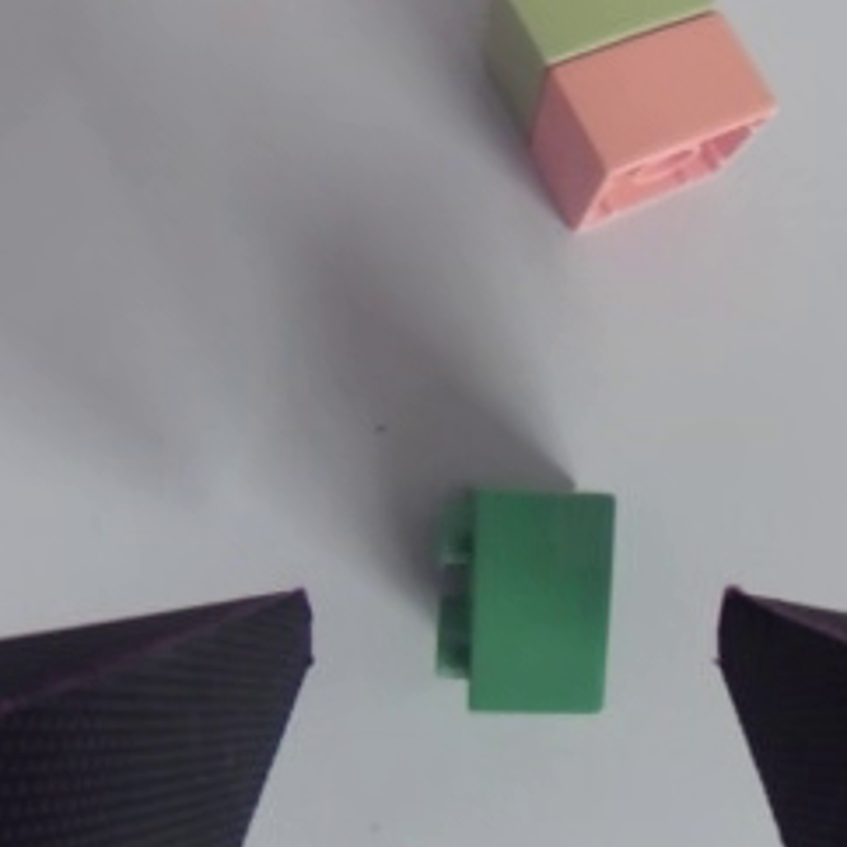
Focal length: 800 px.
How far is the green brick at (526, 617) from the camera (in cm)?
11.2
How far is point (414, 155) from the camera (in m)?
0.139
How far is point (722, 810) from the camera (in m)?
0.137
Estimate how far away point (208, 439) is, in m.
0.133
